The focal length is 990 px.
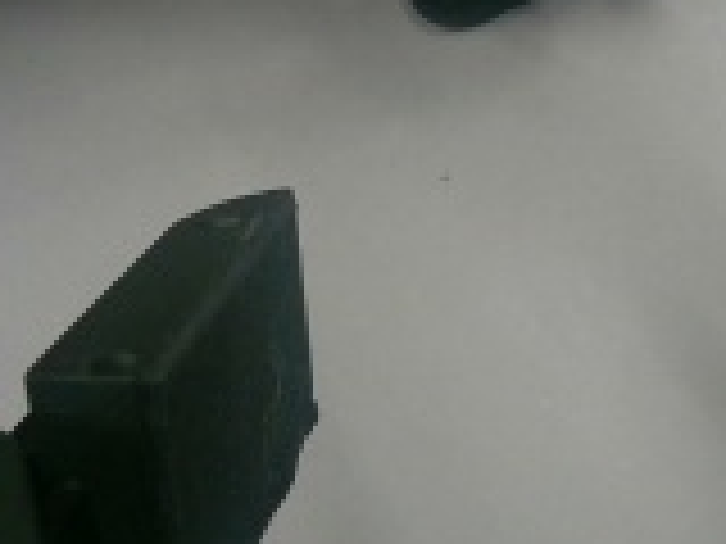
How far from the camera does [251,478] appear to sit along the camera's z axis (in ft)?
0.29

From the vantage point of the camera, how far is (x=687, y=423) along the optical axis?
0.15 m

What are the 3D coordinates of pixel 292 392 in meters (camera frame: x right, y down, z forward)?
(-0.006, 0.012, 0.100)

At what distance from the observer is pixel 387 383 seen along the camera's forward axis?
18.3 cm

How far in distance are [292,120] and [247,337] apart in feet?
0.46

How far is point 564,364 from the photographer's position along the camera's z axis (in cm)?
16.9

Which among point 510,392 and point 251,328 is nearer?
point 251,328

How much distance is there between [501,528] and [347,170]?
8.3 cm

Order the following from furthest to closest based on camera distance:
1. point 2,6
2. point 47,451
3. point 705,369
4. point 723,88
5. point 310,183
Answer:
1. point 2,6
2. point 310,183
3. point 723,88
4. point 705,369
5. point 47,451

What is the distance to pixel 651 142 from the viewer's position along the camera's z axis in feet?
0.59

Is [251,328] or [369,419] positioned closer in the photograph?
[251,328]

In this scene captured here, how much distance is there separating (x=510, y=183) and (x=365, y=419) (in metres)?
0.05

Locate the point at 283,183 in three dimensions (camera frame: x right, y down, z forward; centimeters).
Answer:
(-1.6, -1.9, 21.5)

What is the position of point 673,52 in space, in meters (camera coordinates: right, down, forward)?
(0.061, -0.043, 0.187)

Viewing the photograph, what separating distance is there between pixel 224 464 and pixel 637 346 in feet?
0.33

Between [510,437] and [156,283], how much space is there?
9.7 cm

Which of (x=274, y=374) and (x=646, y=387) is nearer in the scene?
(x=274, y=374)

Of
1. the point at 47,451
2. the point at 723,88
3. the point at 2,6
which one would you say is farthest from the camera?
the point at 2,6

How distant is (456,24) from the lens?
213 mm

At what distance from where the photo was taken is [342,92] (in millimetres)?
218

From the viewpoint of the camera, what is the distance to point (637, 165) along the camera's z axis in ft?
0.59

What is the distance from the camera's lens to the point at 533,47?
20.3 centimetres

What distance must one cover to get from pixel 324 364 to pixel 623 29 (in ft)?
0.29
